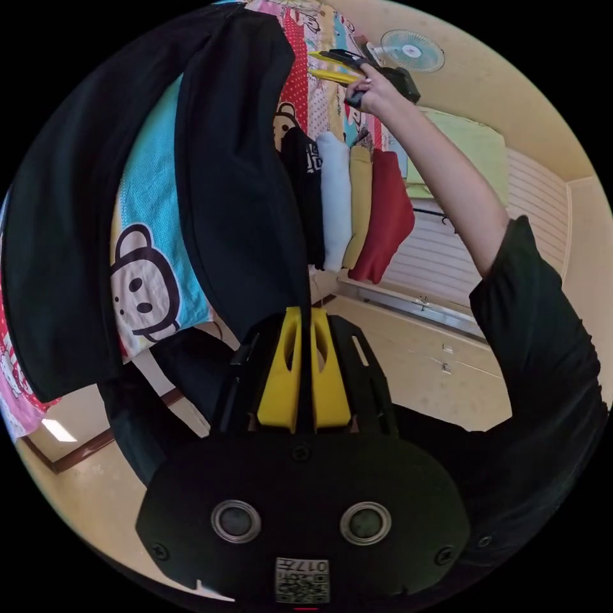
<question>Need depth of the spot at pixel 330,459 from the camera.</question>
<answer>~4.4 cm</answer>
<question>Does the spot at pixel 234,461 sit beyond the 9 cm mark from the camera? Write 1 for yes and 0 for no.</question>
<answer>0</answer>
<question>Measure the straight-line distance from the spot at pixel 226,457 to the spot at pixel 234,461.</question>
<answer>~0.3 cm</answer>
